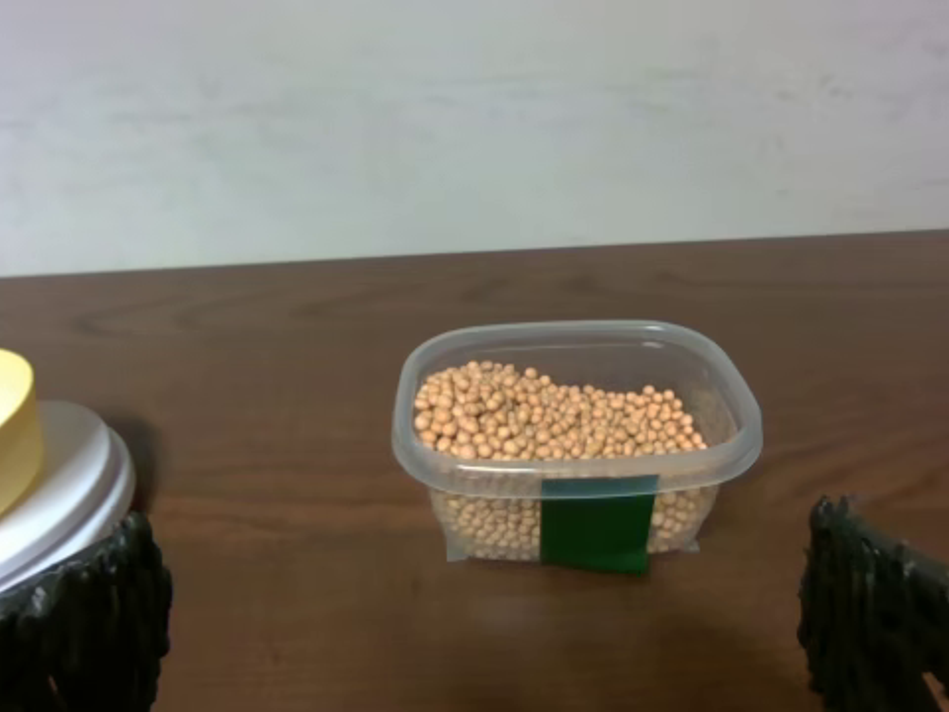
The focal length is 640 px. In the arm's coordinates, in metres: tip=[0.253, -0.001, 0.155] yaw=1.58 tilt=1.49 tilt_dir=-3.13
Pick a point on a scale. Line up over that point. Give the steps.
Scale: pixel (44, 525)
Spot straight below the gripper: below the picture
Gap right in the picture ≈ -0.204 m
Gap up in the picture ≈ 0.145 m
Picture right, in the arm's axes = (cos(yaw), sin(yaw)) = (cos(1.58), sin(1.58)) = (-0.009, 1.000)
Picture up, in the arm's axes = (-sin(yaw), cos(yaw)) = (-1.000, -0.009)
Move = gap right · picture right + gap up · picture up = -0.204 · (-0.009, 1.000) + 0.145 · (-1.000, -0.009) = (-0.143, -0.205) m
Goal = tip + move = (0.253, -0.001) + (-0.143, -0.205) = (0.110, -0.206) m
Distance to move = √((-0.143)² + (-0.205)²) = 0.250 m
Already lined up (within 0.02 m)? 0.250 ≥ 0.02, so no
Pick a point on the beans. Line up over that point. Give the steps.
Beans: pixel (560, 420)
Spot straight below the gripper: below the picture
Gap right in the picture ≈ 0.033 m
Gap up in the picture ≈ 0.183 m
Picture right, in the arm's axes = (cos(yaw), sin(yaw)) = (cos(1.58), sin(1.58)) = (-0.009, 1.000)
Picture up, in the arm's axes = (-sin(yaw), cos(yaw)) = (-1.000, -0.009)
Move = gap right · picture right + gap up · picture up = 0.033 · (-0.009, 1.000) + 0.183 · (-1.000, -0.009) = (-0.183, 0.031) m
Goal = tip + move = (0.253, -0.001) + (-0.183, 0.031) = (0.070, 0.030) m
Distance to move = √((-0.183)² + 0.031²) = 0.186 m
Already lined up (within 0.02 m)? 0.186 ≥ 0.02, so no
